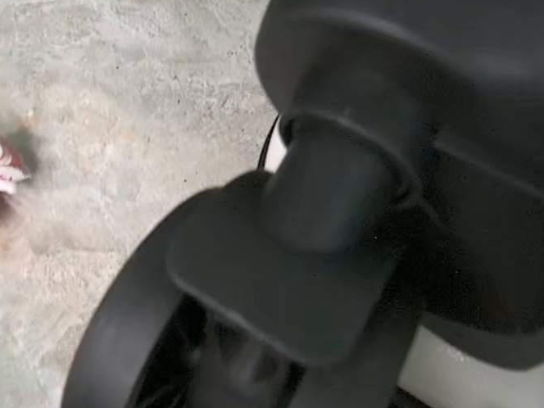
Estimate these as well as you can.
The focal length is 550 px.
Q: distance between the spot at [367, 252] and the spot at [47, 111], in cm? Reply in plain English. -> A straight line from the spot at [367, 252] to the spot at [47, 111] would be 27.9 cm long.
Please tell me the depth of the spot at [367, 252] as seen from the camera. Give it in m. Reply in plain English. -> The distance between the lens and the spot at [367, 252] is 0.088 m.
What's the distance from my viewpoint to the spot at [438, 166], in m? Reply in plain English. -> The distance from the camera to the spot at [438, 166] is 0.090 m.
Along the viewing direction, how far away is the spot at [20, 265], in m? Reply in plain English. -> Seen from the camera, the spot at [20, 265] lies at a depth of 0.291 m.
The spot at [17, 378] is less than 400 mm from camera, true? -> Yes
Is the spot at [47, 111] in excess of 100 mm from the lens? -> Yes
